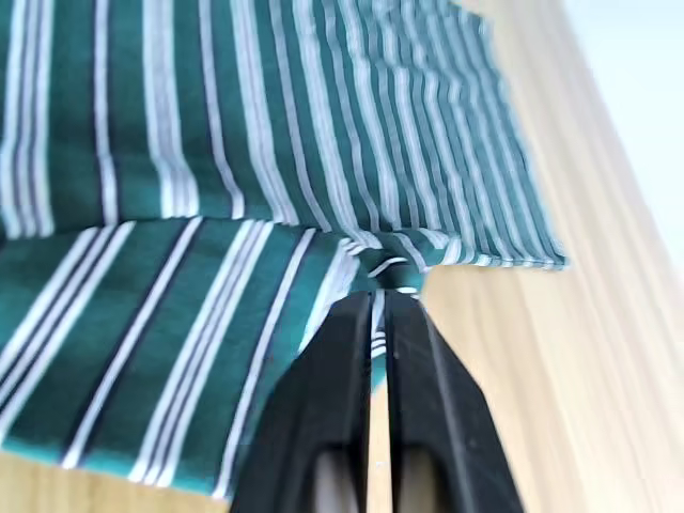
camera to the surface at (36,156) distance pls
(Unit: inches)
4.1 in.

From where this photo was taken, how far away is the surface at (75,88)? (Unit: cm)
11.9 cm.

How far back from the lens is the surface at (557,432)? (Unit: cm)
22.6 cm.

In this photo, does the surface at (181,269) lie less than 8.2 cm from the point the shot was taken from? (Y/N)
N.

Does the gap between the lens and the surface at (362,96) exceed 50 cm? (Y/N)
N.

